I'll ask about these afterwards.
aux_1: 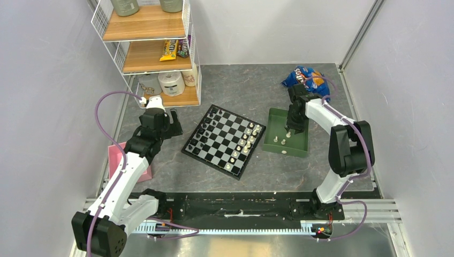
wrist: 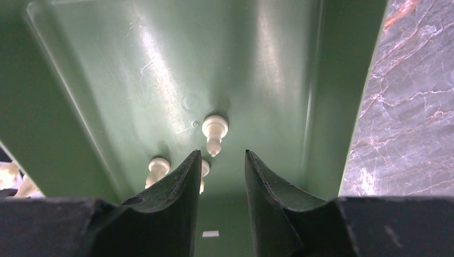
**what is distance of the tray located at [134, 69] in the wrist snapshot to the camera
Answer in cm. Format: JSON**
{"answer_cm": 15.5}

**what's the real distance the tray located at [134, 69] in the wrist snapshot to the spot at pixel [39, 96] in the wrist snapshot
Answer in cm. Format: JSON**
{"answer_cm": 5.8}

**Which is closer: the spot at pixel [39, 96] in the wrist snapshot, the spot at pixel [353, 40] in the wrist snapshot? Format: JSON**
{"answer": "spot at pixel [353, 40] in the wrist snapshot"}

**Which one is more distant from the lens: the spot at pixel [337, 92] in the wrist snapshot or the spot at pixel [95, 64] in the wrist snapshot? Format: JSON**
{"answer": "spot at pixel [95, 64] in the wrist snapshot"}

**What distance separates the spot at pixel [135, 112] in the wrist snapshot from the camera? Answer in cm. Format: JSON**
{"answer_cm": 17.3}

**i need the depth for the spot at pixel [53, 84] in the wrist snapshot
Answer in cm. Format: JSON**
{"answer_cm": 15.2}

